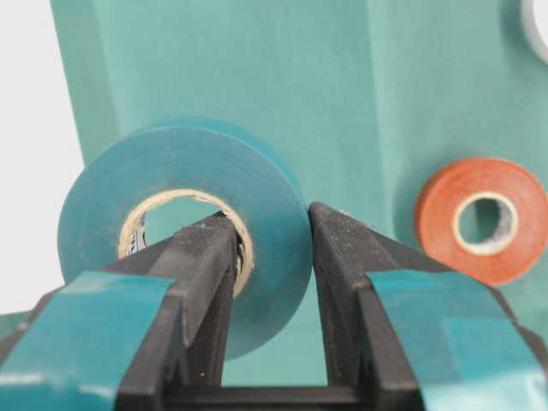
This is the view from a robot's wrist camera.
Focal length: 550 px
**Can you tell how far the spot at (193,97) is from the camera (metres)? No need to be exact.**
The camera is 0.33 metres from the spot at (193,97).

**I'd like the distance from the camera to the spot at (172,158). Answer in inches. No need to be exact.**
It's roughly 5 inches from the lens.

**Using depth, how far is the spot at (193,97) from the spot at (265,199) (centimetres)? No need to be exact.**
Best guess: 21 centimetres.

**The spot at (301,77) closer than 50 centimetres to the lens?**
Yes

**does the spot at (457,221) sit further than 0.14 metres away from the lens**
Yes

